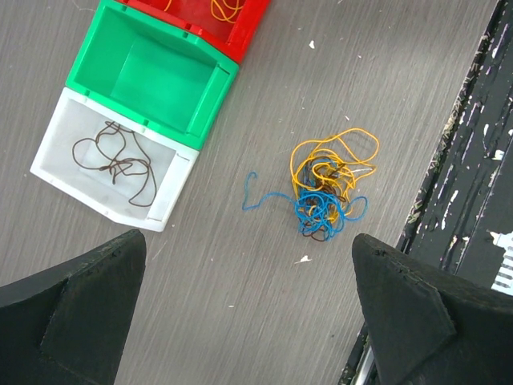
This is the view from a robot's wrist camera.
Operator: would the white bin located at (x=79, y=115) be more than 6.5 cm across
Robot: yep
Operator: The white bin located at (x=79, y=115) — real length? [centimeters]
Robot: Best guess, 18.7 cm.
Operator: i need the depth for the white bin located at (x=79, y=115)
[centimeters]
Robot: Roughly 46.0 cm from the viewpoint.
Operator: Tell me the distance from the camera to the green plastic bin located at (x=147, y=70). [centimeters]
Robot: Close to 49.0 cm.
